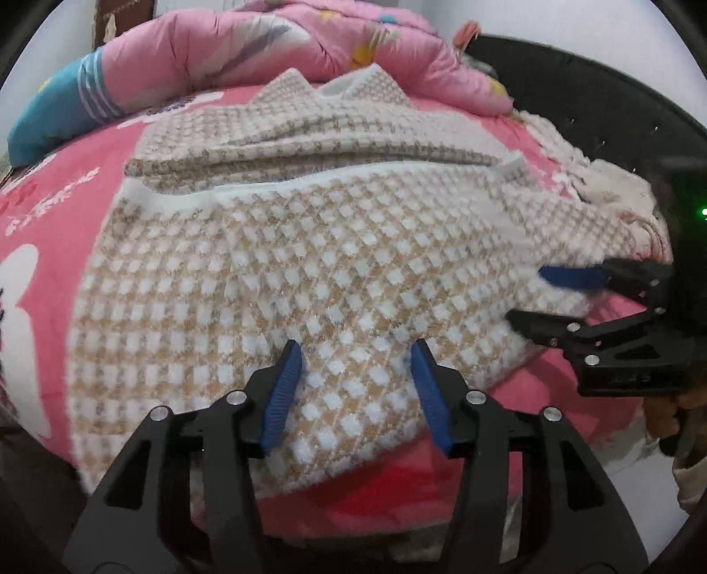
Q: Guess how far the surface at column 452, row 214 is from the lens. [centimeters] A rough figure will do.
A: About 17 cm from the camera.
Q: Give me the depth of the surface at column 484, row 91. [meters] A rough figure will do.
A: It's about 0.59 m away.
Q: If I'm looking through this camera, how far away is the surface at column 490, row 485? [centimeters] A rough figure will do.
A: Its depth is about 4 cm.
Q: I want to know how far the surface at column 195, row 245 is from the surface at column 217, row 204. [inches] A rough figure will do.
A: Approximately 1 in.
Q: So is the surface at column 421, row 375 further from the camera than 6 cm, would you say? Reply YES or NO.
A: YES.
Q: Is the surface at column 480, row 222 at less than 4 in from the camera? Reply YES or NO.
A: NO.
